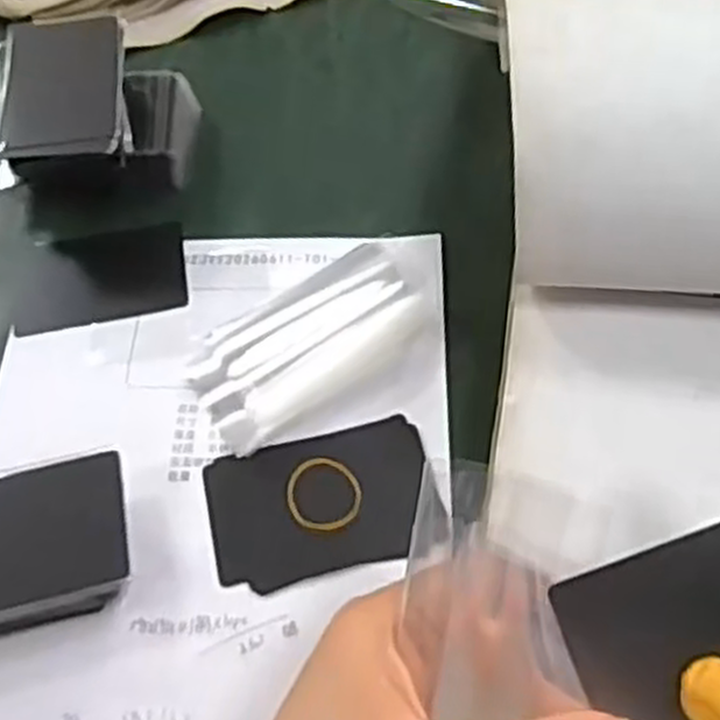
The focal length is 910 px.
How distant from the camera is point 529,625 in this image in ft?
0.924

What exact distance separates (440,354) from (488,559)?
162 mm

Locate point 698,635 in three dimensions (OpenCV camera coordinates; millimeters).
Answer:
(98, 78, 273)

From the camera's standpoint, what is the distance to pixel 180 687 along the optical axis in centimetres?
37.8

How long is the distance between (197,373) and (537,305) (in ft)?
0.529

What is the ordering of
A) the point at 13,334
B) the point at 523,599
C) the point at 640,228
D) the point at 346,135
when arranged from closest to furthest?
1. the point at 523,599
2. the point at 640,228
3. the point at 13,334
4. the point at 346,135

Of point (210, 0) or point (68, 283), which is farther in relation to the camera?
point (210, 0)

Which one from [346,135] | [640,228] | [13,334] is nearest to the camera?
[640,228]

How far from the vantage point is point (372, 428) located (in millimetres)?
420

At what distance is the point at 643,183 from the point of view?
0.342 metres

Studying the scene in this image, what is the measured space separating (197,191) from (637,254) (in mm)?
244

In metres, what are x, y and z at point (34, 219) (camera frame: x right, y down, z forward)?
(-0.172, -0.076, 0.483)

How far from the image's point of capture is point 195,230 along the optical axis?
477 millimetres

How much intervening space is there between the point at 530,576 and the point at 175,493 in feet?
0.609

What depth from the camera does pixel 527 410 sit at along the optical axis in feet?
1.233

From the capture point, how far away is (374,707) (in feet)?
0.886

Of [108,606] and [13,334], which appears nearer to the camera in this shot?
[108,606]

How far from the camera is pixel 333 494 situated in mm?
404

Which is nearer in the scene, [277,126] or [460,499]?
[460,499]

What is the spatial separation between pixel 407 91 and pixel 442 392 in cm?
20.3

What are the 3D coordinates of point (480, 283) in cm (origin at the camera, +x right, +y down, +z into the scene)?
(5.9, -3.8, 44.4)

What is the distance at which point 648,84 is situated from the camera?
13.43 inches

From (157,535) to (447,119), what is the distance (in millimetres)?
275
